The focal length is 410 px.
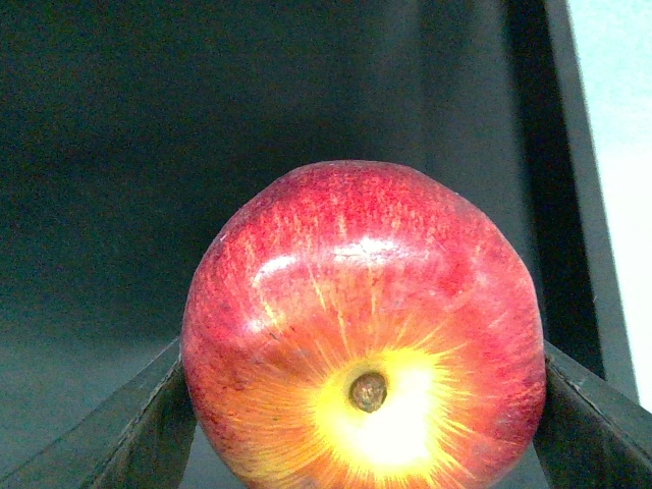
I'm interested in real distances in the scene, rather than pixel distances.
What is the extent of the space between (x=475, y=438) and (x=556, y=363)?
0.076ft

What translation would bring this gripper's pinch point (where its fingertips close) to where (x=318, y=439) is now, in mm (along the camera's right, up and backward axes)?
(-9, -11, 29)

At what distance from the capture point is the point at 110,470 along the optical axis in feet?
0.196

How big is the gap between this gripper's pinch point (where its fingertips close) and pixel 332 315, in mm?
37

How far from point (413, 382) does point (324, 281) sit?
25 millimetres

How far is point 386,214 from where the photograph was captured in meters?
0.071

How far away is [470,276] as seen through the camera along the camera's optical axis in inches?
2.75

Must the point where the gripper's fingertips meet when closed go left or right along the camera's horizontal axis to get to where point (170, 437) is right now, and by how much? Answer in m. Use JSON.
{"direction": "left", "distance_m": 0.037}

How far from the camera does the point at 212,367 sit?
70 mm

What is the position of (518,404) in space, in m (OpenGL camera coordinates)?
(0.035, -0.028, -0.073)

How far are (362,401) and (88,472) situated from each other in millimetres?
43

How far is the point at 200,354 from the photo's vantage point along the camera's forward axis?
72mm

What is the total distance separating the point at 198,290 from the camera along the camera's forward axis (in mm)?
76

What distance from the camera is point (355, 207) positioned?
7.1 cm

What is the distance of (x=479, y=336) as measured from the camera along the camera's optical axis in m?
0.069

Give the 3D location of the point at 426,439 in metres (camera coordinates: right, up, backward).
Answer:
(0.018, -0.035, -0.074)

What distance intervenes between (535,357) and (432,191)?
0.036m

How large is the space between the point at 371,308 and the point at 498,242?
3.0 cm

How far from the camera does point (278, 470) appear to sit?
0.073 metres

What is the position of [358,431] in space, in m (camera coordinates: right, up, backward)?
(0.006, -0.033, -0.073)

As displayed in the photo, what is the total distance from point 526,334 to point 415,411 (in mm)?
25
